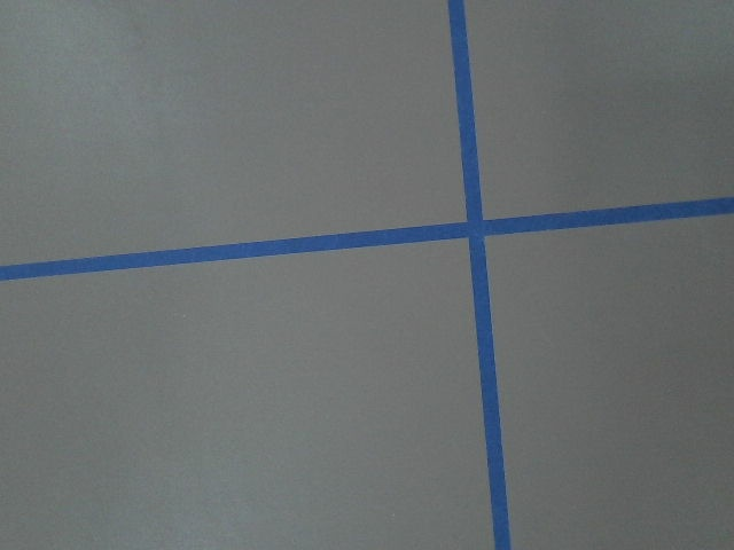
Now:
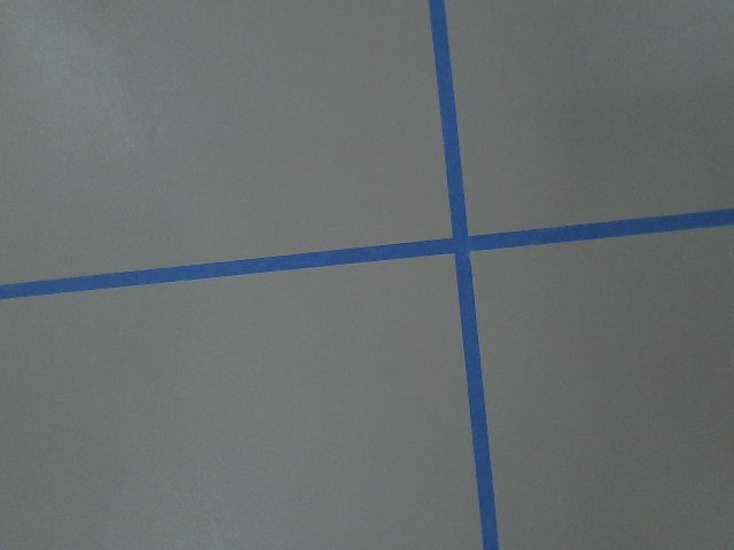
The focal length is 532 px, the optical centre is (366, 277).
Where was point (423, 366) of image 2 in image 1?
[435, 351]
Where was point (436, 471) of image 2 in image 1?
[447, 458]
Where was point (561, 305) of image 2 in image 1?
[576, 291]
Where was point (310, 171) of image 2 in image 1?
[322, 152]
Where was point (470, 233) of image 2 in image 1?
[485, 217]
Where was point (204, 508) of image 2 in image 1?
[210, 494]
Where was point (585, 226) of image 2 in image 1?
[601, 212]
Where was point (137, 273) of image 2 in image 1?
[144, 254]
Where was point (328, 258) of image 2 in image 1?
[340, 241]
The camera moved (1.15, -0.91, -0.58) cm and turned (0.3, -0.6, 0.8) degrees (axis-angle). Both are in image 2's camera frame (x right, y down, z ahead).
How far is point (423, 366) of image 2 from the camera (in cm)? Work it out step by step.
Match in image 1: (435, 351)
Lens distortion: small
Without the rotation = (435, 351) rotated by (-0.3, 0.6, -0.8) degrees = (442, 353)
Shift in x = 442 - 423 = 19 px
Pixels from centre = 442 - 366 = 76 px
Depth = (focal length * move right - pixels from centre * move ahead) / shift = (532 * 1.15 - 76 * (-0.58)) / 19 = (611.8 - (-44.08)) / 19 = 655.88 / 19 = 34.5 cm
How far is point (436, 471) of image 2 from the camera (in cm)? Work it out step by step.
Match in image 1: (447, 458)
Lens distortion: small
Without the rotation = (447, 458) rotated by (-0.3, 0.6, -0.8) degrees = (455, 460)
Shift in x = 455 - 436 = 19 px
Pixels from centre = 455 - 366 = 89 px
Depth = (focal length * move right - pixels from centre * move ahead) / shift = (532 * 1.15 - 89 * (-0.58)) / 19 = (611.8 - (-51.62)) / 19 = 663.42 / 19 = 34.9 cm
